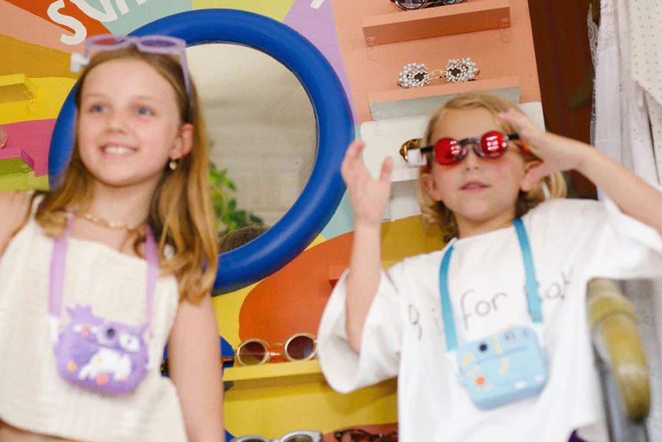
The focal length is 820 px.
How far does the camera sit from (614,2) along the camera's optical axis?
6.29 feet

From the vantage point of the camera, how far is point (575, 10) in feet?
8.49

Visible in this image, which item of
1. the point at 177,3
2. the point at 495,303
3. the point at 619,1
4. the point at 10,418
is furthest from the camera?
the point at 177,3

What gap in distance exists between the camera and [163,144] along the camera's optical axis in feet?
5.52

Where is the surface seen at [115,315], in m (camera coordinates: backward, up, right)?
(-1.51, -0.18, -0.40)

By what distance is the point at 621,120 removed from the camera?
185cm

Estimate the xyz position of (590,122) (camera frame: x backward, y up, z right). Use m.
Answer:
(-2.40, 0.28, 0.75)

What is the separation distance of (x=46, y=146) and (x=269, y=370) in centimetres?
95

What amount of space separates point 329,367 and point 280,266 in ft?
1.40

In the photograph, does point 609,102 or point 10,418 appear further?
point 609,102

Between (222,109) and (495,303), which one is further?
(222,109)

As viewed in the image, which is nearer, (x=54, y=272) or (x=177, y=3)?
(x=54, y=272)

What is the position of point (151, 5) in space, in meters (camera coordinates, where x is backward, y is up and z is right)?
(-2.33, 0.62, -0.52)

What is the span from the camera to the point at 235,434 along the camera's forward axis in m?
1.93

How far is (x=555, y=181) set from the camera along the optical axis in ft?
5.91

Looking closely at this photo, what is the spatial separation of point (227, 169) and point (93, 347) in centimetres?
83

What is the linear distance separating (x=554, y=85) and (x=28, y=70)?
1586 mm

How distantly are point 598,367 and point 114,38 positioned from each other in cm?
120

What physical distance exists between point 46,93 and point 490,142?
1314 mm

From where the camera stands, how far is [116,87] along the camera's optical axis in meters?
1.66

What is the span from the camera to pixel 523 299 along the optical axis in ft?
5.19

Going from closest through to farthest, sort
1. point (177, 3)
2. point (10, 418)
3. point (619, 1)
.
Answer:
point (10, 418)
point (619, 1)
point (177, 3)

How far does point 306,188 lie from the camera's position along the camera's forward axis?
205 cm
